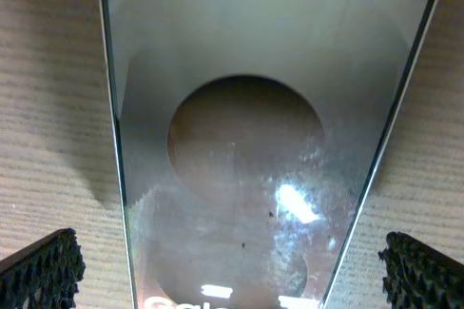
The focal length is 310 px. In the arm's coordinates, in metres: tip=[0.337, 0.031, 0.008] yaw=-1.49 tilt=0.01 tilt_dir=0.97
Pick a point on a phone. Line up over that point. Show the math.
Phone: pixel (261, 55)
Where the gripper would land: (237, 218)
Error right in the picture: about 0.006 m
Error up in the picture: about 0.057 m
Picture right, in the arm's axes = (cos(yaw), sin(yaw)) = (cos(-1.49), sin(-1.49)) = (0.081, -0.997)
Picture up, in the arm's axes = (-sin(yaw), cos(yaw)) = (0.997, 0.081)
Move = error right * picture right + error up * picture up = 0.006 * (0.081, -0.997) + 0.057 * (0.997, 0.081) = (0.057, -0.001) m
Target = tip + move = (0.337, 0.031) + (0.057, -0.001) = (0.394, 0.030) m
Distance to move = sqrt(0.057^2 + (-0.001)^2) = 0.057 m
Already lined up (within 0.02 m)? 0.057 >= 0.02, so no
